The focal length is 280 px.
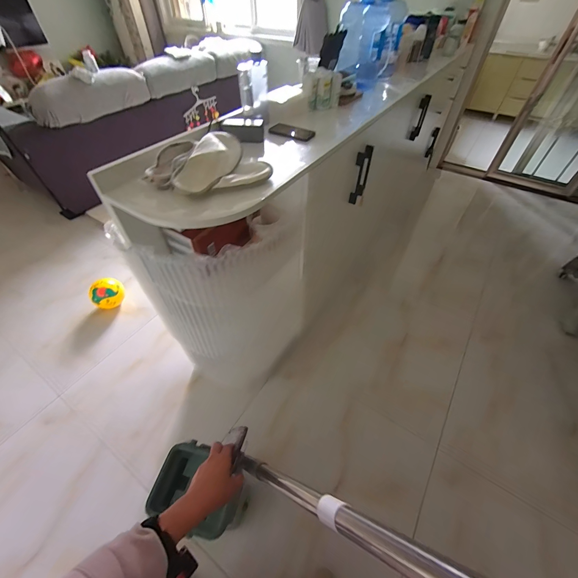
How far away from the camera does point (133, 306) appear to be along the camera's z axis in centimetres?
163.3

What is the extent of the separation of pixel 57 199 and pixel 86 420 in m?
1.71

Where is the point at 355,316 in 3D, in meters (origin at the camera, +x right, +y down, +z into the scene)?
(0.440, 0.178, 1.821)

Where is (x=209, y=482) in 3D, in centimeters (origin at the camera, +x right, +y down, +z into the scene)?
(-12.7, 31.0, 44.3)

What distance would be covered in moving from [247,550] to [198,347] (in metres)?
0.75

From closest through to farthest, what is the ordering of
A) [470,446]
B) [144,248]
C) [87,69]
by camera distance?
1. [144,248]
2. [470,446]
3. [87,69]

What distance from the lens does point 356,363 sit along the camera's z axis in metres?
1.35

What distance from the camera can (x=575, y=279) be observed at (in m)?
1.72

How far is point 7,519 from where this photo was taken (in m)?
1.00

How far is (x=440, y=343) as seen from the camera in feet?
5.19

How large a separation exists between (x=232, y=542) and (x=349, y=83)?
1788 mm

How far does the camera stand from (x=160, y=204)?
0.72 metres

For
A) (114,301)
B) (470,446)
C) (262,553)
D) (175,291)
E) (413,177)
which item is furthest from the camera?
(413,177)

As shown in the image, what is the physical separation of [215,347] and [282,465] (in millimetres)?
588

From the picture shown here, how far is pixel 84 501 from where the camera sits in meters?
1.02

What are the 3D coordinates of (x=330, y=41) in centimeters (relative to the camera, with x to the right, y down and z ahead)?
(15.9, -93.8, 105.0)

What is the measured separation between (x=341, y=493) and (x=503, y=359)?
40.68 inches

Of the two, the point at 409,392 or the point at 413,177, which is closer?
the point at 409,392

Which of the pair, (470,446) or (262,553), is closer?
(262,553)

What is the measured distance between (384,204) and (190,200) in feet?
6.77

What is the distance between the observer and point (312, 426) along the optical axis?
1.26 m

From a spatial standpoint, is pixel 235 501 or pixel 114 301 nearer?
pixel 235 501

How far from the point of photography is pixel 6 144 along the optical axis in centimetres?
175.6
